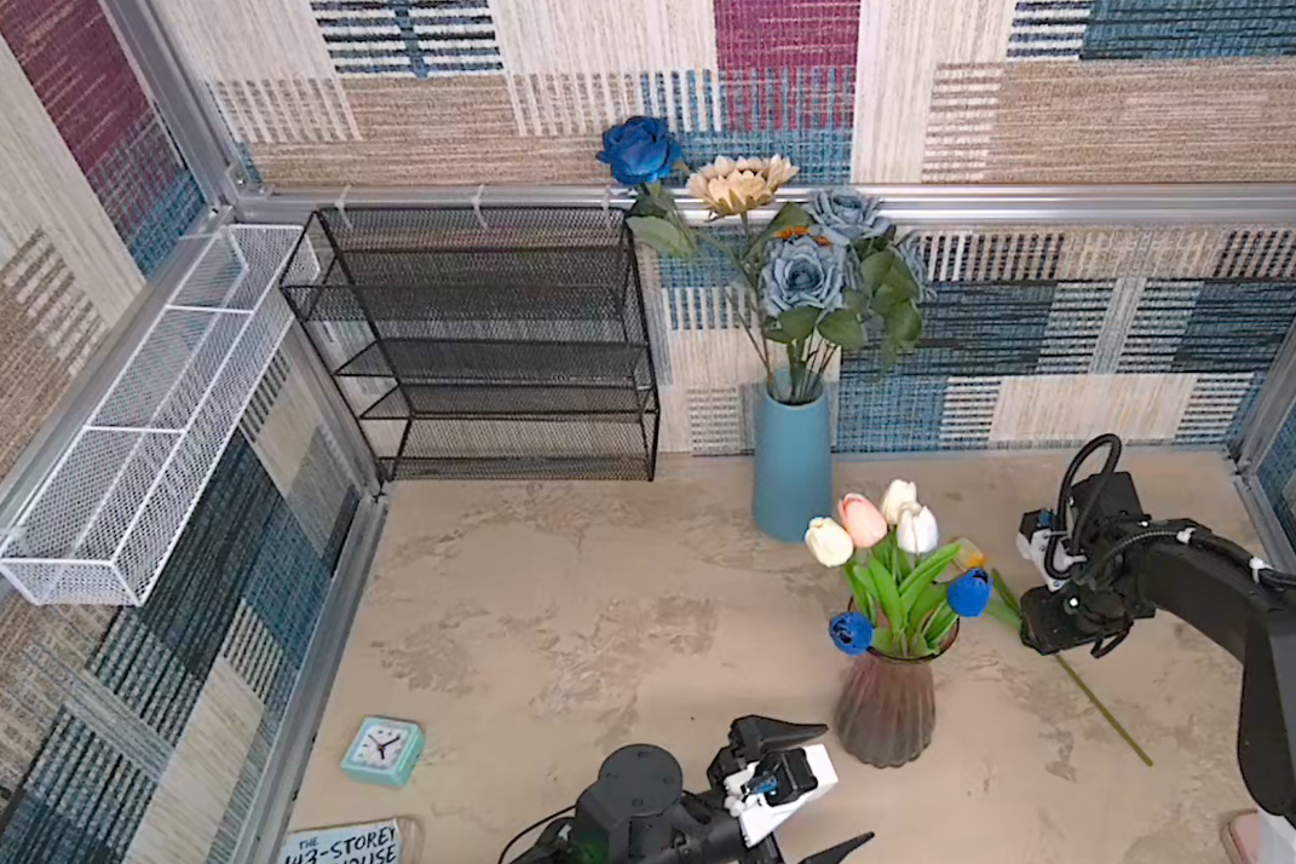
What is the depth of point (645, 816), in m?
0.594
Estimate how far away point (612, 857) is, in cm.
60.2
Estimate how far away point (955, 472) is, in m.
1.260
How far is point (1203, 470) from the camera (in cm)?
125.5
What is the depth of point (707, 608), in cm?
108.6
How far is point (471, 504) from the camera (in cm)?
119.8
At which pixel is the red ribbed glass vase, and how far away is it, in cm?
(887, 709), 98.6 cm
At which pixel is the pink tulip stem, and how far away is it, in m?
(864, 518), 0.771 m
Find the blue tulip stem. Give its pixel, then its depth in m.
(853, 633), 0.714 m
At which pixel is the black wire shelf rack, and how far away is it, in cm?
(470, 341), 113.0 cm
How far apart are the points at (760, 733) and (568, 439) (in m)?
0.672
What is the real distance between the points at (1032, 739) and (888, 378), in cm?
49.4
